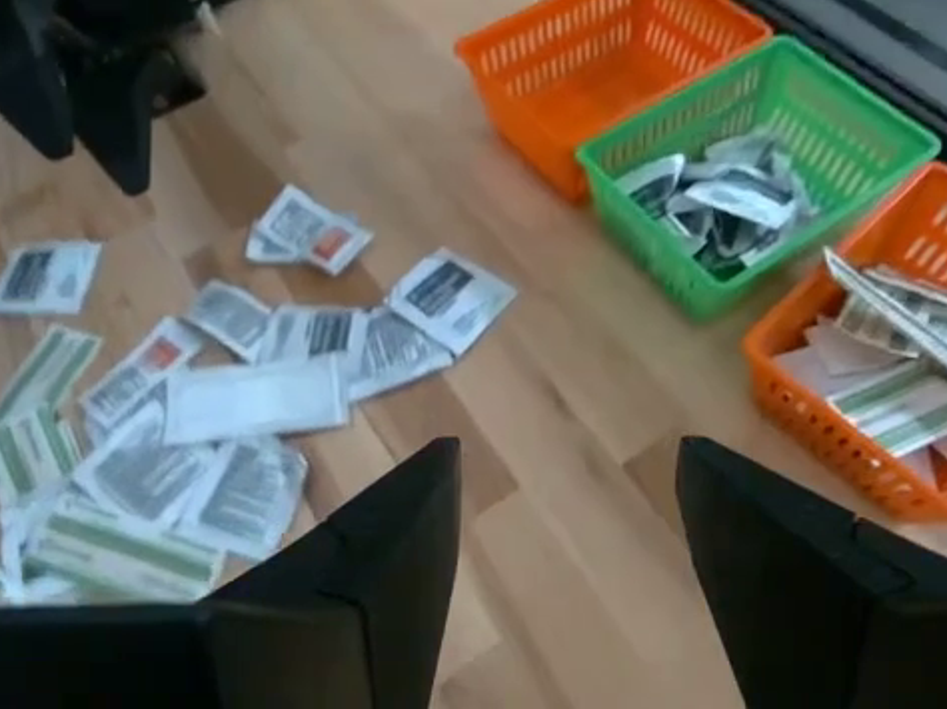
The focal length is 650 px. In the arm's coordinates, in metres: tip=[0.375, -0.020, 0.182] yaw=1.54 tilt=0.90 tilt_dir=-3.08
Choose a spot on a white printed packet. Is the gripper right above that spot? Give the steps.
White printed packet: pixel (450, 296)
Going straight down, the gripper lands at: (590, 622)
Error right in the image ~ -0.068 m
Error up in the image ~ 0.166 m
Image right, in the arm's axes = (cos(yaw), sin(yaw)) = (cos(1.54), sin(1.54)) = (0.031, 1.000)
Image up, in the arm's axes = (-sin(yaw), cos(yaw)) = (-1.000, 0.031)
Move = error right * image right + error up * image up = -0.068 * (0.031, 1.000) + 0.166 * (-1.000, 0.031) = (-0.168, -0.063) m
New position = tip + move = (0.375, -0.020) + (-0.168, -0.063) = (0.207, -0.083) m
Distance to move = sqrt((-0.168)**2 + (-0.063)**2) = 0.179 m
Lined up (within 0.02 m)? 0.179 >= 0.02, so no
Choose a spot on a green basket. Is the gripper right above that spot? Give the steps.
Green basket: pixel (858, 146)
Going straight down, the gripper lands at: (590, 622)
Error right in the image ~ 0.159 m
Error up in the image ~ 0.237 m
Image right, in the arm's axes = (cos(yaw), sin(yaw)) = (cos(1.54), sin(1.54)) = (0.031, 1.000)
Image up, in the arm's axes = (-sin(yaw), cos(yaw)) = (-1.000, 0.031)
Move = error right * image right + error up * image up = 0.159 * (0.031, 1.000) + 0.237 * (-1.000, 0.031) = (-0.232, 0.166) m
New position = tip + move = (0.375, -0.020) + (-0.232, 0.166) = (0.143, 0.146) m
Distance to move = sqrt((-0.232)**2 + 0.166**2) = 0.285 m
Lined up (within 0.02 m)? 0.285 >= 0.02, so no
